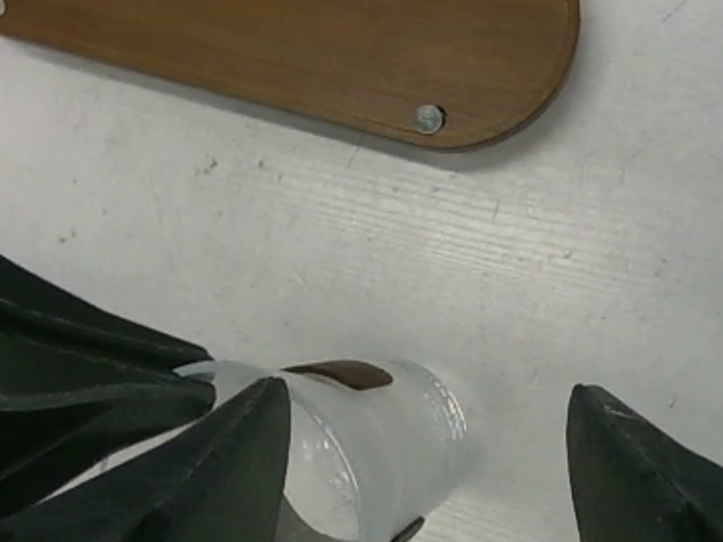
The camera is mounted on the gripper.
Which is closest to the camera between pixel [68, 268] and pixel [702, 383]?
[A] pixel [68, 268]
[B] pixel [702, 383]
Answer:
B
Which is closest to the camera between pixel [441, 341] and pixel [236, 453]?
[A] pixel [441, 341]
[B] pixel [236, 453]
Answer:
B
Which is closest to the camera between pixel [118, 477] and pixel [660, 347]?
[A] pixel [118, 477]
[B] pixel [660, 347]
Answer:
A
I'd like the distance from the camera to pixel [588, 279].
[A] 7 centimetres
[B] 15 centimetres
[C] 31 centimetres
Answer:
C
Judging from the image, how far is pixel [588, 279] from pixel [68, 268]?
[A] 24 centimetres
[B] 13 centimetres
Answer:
A
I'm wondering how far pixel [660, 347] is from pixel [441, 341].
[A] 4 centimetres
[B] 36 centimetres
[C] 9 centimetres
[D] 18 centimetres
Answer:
C
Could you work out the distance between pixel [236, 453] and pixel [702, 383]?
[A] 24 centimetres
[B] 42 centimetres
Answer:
A
